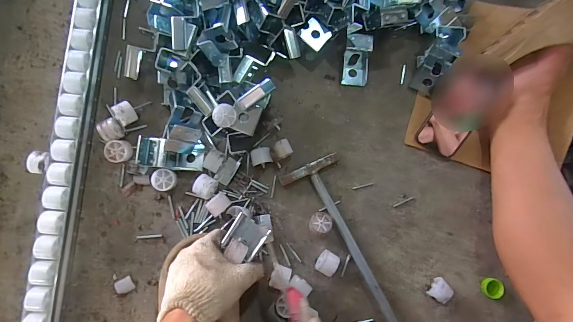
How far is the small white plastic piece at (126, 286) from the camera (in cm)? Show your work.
Edge pixels: (115, 290), (133, 281)
Actual size ≈ 3.1 cm
Size in the image = √((133 − 115)² + (290 − 281)²) = 20 px
Focal length ≈ 320 px
Depth = focal length × actual size ÷ size in the image = 320 × 3.1 ÷ 20 = 49.6 cm
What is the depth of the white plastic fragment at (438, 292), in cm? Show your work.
Edge pixels: (431, 283), (451, 298)
Actual size ≈ 4.0 cm
Size in the image = √((451 − 431)² + (298 − 283)²) = 25 px
Depth = focal length × actual size ÷ size in the image = 320 × 4.0 ÷ 25 = 51.2 cm
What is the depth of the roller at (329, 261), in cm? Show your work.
Edge pixels: (334, 253), (321, 273)
Actual size ≈ 3.7 cm
Size in the image = √((334 − 321)² + (273 − 253)²) = 24 px
Depth = focal length × actual size ÷ size in the image = 320 × 3.7 ÷ 24 = 49.3 cm
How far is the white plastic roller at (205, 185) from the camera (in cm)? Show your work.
Edge pixels: (194, 181), (215, 193)
Actual size ≈ 3.8 cm
Size in the image = √((215 − 194)² + (193 − 181)²) = 24 px
Depth = focal length × actual size ÷ size in the image = 320 × 3.8 ÷ 24 = 50.7 cm
